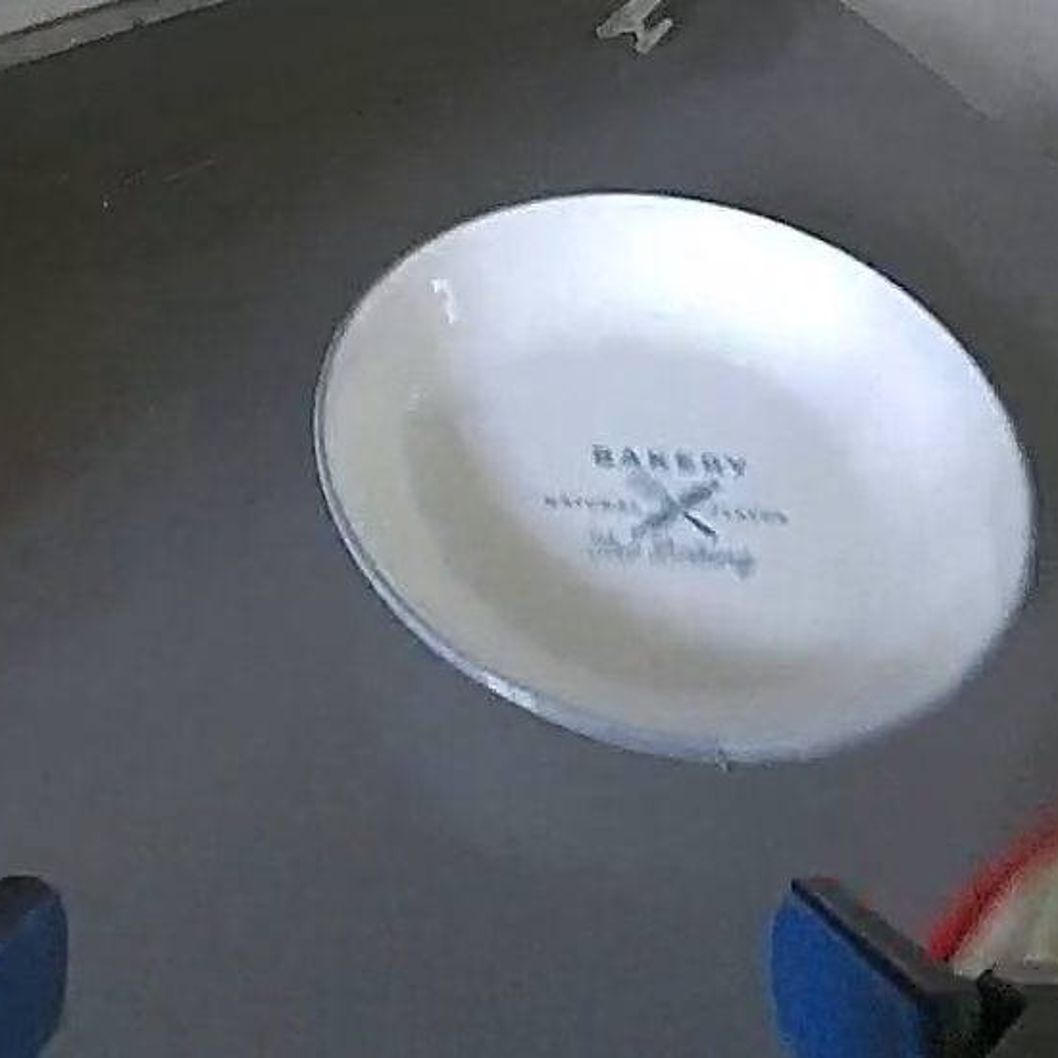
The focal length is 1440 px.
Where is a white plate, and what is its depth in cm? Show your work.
Position in the image: (668, 470)
Opposite edges: (335, 339), (1014, 611)
Apparent span = √((1014 − 335)² + (611 − 339)²) = 731 px
Actual span ≈ 16.8 cm
Distance from the camera = focal length × actual span / apparent span = 1440 × 16.8 / 731 = 33.1 cm
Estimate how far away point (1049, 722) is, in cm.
32.3
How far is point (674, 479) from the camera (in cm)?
35.1
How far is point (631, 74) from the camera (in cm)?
47.0
